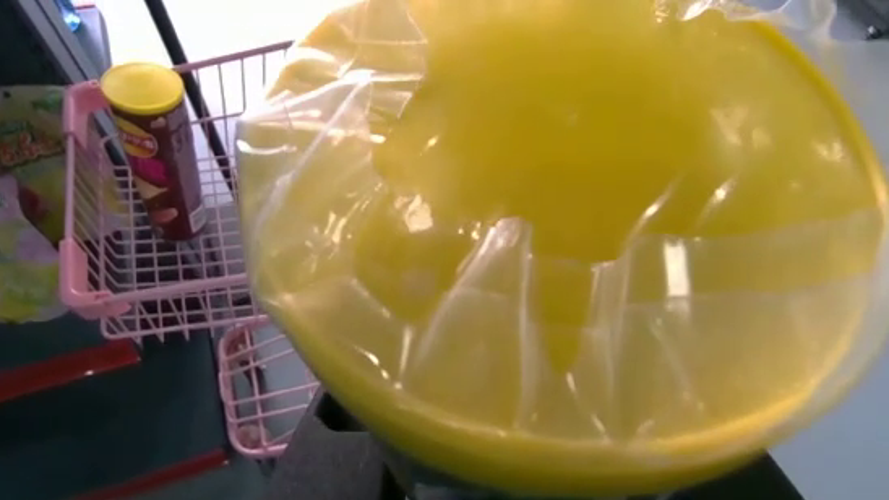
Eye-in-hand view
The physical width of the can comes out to 6.9 cm.
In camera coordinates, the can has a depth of 50.7 cm.
